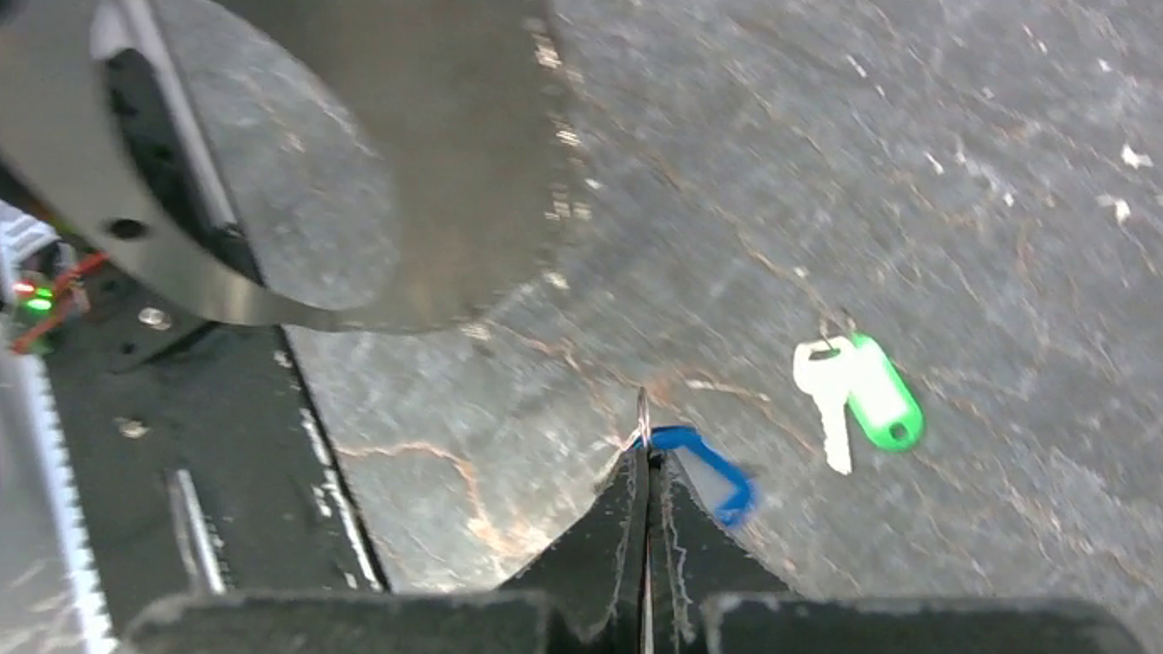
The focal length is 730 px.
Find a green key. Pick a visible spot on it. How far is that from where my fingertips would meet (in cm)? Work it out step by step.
Where the fingertips would meet: at (649, 466), depth ≈ 15.0 cm
Green key: at (881, 399), depth ≈ 27.8 cm
Forward = object depth − fingertip depth = 27.8 − 15.0 = 12.8 cm
Right of the fingertips ≈ 8.8 cm
Down from the fingertips ≈ -1.1 cm
Straight-line distance = √(forward² + right² + down²) = √(12.8² + 8.8² + (-1.1)²) = 15.6 cm
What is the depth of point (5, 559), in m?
0.33
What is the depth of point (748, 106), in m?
0.33
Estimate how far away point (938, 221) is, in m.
0.30
